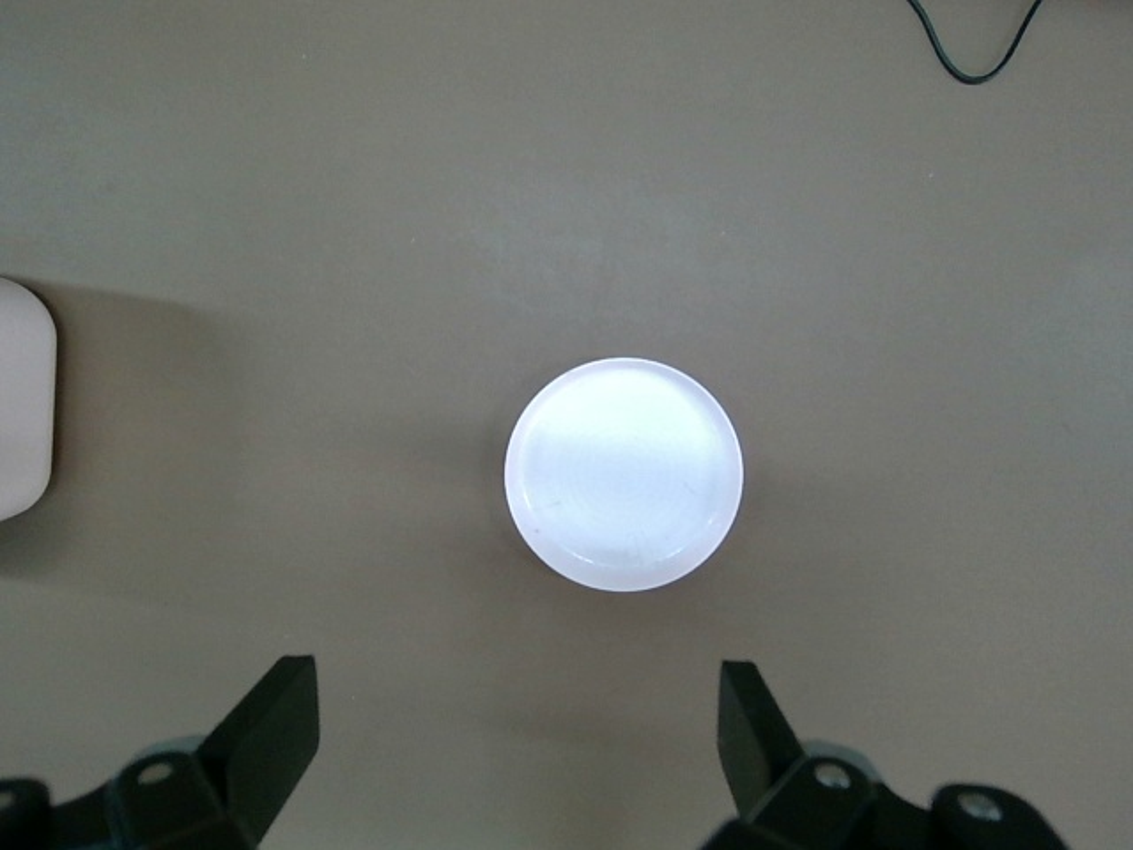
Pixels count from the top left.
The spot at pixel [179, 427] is 0 mm above the table.
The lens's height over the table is 544 mm.
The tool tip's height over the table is 389 mm.
